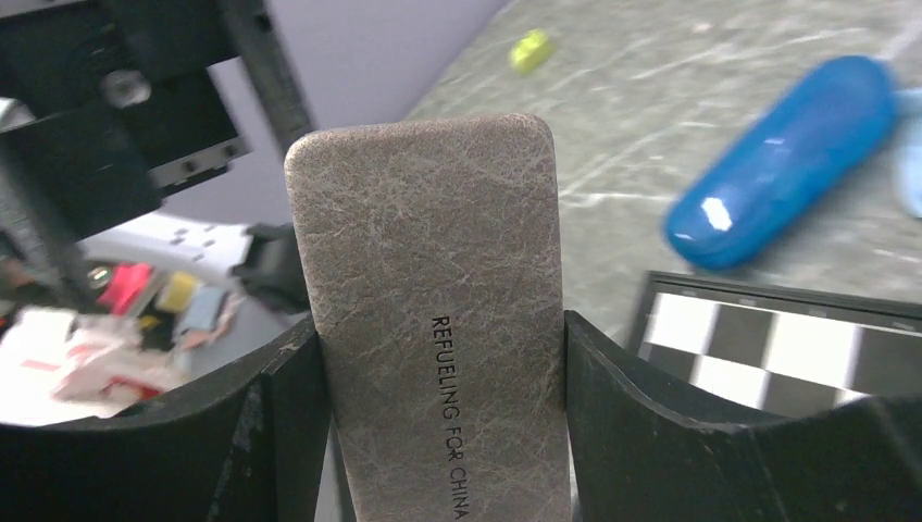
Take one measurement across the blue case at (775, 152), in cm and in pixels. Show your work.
True span: about 6.2 cm
Edges: (752, 127), (817, 198)
Apparent span = sqrt((817 - 752)^2 + (198 - 127)^2) = 96 px
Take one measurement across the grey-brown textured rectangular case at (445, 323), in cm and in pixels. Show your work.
True span: about 6.1 cm
Edges: (320, 332), (562, 316)
Apparent span = sqrt((562 - 320)^2 + (332 - 316)^2) = 243 px
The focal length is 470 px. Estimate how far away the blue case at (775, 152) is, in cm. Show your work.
Distance = focal length * true span / apparent span = 470 * 6.2 / 96 = 30.4 cm
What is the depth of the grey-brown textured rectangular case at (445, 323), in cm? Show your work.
Distance = focal length * true span / apparent span = 470 * 6.1 / 243 = 11.8 cm
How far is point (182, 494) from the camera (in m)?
0.06
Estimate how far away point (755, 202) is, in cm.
29.3
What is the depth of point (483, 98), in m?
0.61
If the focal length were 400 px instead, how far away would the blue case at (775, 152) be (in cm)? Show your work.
Distance = focal length * true span / apparent span = 400 * 6.2 / 96 = 25.8 cm
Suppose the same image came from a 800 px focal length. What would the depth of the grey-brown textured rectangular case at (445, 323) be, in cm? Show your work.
Distance = focal length * true span / apparent span = 800 * 6.1 / 243 = 20.1 cm
